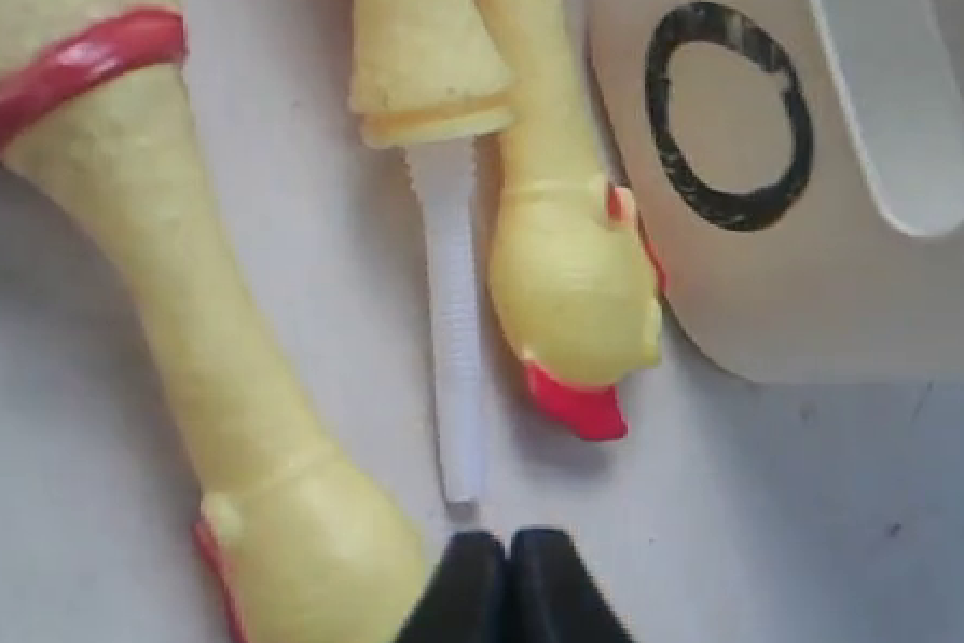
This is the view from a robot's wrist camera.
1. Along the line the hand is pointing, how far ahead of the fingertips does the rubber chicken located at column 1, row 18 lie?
9.2 centimeters
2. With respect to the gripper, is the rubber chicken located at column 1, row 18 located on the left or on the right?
left
